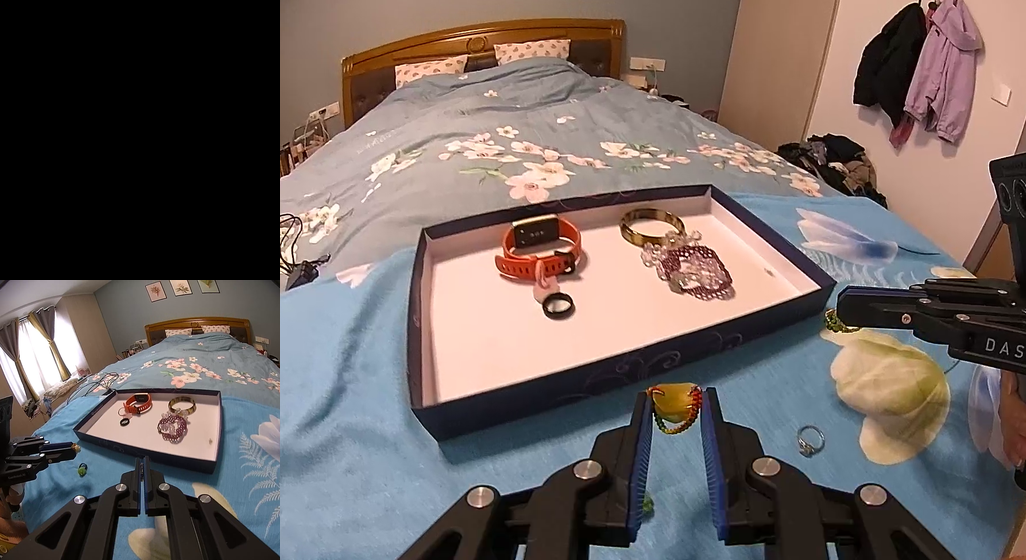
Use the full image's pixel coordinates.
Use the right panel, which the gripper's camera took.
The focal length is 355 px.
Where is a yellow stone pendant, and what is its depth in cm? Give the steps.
Position in the image: (673, 402)
Edge pixels: (671, 383), (685, 430)
Size in pixels = √((685 − 671)² + (430 − 383)²) = 49 px
True size ≈ 1.8 cm
Distance = focal length × true size ÷ size in pixels = 355 × 1.8 ÷ 49 = 13.0 cm
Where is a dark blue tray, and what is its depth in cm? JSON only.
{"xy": [612, 369], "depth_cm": 18.1}
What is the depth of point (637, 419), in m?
0.103
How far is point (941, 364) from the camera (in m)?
0.250
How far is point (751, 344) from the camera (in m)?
0.240
